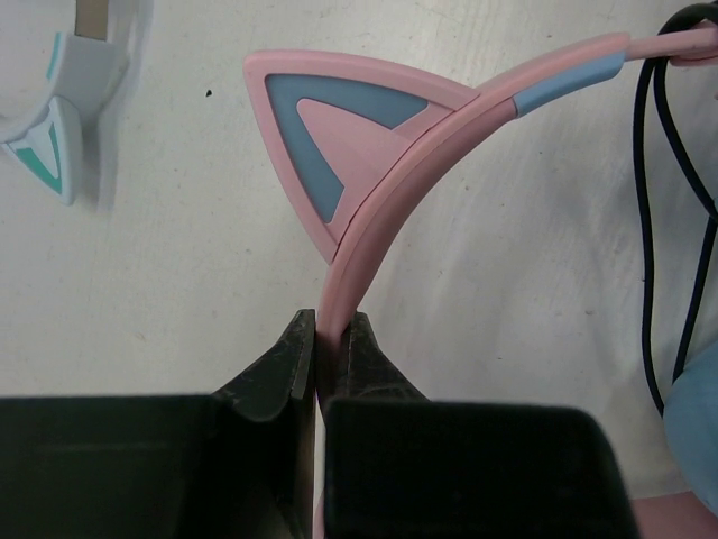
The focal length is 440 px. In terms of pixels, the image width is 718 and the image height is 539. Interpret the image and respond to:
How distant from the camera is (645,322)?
0.174 metres

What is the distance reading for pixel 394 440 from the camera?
0.109 ft

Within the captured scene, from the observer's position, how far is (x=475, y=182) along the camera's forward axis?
18.6 centimetres

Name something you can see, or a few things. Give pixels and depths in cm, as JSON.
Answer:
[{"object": "pink headband", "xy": [449, 125], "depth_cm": 10.0}]

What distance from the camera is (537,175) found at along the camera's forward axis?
0.583ft

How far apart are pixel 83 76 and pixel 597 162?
0.234 m

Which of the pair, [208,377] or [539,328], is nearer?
[539,328]

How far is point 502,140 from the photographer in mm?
180

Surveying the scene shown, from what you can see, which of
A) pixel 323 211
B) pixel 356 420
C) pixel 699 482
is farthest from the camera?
pixel 699 482

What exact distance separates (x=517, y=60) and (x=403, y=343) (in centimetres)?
12.9

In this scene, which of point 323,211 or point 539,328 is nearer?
point 323,211

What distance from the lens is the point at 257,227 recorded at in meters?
0.220

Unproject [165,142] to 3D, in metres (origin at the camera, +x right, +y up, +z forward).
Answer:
(-0.097, 0.069, 0.229)

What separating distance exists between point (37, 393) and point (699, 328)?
0.366 meters

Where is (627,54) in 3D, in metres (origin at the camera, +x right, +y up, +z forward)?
(0.059, 0.046, 0.092)

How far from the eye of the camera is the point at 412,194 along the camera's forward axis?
0.107 m

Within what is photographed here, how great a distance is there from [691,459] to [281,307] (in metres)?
0.174

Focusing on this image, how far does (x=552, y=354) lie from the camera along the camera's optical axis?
18.6 centimetres
